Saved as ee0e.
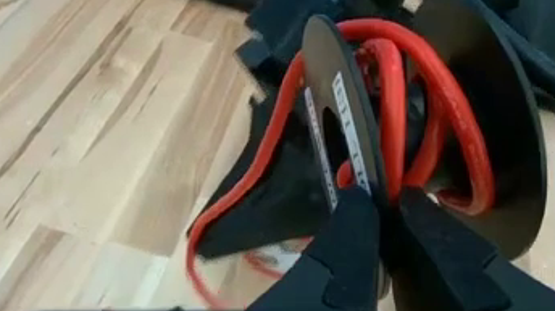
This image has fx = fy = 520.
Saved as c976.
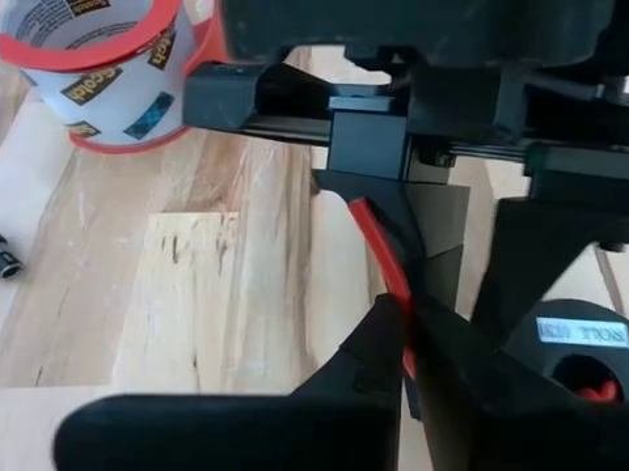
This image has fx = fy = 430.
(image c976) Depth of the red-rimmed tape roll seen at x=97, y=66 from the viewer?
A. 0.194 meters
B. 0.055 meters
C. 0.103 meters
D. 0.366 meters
A. 0.194 meters
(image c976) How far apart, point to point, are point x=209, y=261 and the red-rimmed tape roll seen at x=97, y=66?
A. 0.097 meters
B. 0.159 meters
A. 0.097 meters
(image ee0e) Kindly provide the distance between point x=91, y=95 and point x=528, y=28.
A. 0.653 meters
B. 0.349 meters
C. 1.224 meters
B. 0.349 meters
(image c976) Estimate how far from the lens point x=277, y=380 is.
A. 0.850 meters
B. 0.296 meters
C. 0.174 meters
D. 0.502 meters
C. 0.174 meters
